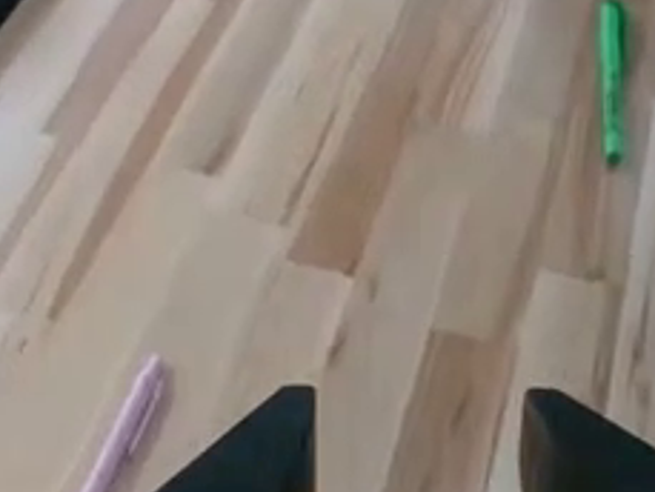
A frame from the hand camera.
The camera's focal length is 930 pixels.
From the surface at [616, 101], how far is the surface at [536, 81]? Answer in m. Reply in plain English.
The real-world distance between the surface at [616, 101] and the surface at [536, 81] is approximately 0.049 metres.
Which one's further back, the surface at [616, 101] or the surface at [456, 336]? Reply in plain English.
Between the surface at [616, 101] and the surface at [456, 336], the more distant from the lens is the surface at [616, 101].
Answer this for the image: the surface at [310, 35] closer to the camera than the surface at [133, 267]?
No.
